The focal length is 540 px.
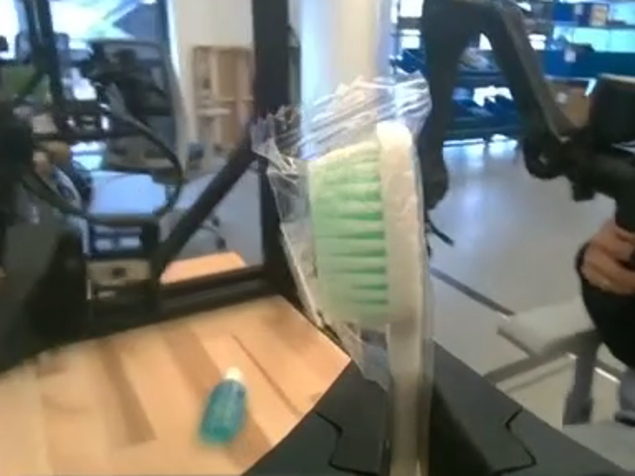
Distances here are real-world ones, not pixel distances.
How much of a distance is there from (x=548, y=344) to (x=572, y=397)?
0.542 ft

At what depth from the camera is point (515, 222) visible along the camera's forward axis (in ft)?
12.289

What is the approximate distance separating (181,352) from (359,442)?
60.4 cm

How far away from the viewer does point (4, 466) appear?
46.7cm

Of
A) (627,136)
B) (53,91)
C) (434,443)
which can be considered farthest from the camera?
(53,91)

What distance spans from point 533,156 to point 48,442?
60.6cm

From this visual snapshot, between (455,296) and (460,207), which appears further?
(460,207)

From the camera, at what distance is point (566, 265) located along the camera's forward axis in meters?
3.018

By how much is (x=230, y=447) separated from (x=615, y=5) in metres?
5.713

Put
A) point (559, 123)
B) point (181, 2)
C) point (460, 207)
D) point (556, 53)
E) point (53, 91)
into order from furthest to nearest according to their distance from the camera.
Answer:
point (556, 53), point (181, 2), point (460, 207), point (53, 91), point (559, 123)

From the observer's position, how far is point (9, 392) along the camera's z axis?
22.28 inches

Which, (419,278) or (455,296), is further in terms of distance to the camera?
(455,296)

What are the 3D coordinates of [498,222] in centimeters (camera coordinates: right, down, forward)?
(129.3, -11.1, 374.3)

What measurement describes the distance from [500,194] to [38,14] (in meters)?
3.493

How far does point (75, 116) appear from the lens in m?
2.092

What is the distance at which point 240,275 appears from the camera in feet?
2.600

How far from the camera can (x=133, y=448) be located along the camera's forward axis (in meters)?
0.486

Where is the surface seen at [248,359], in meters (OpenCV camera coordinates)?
(-0.078, 0.141, 0.622)

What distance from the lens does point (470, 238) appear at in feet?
11.221

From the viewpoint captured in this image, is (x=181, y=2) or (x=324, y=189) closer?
(x=324, y=189)

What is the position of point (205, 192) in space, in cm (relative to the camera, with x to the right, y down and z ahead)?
(-13.8, -5.6, 68.8)

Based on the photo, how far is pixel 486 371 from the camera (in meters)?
2.045

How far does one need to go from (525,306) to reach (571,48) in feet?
11.652
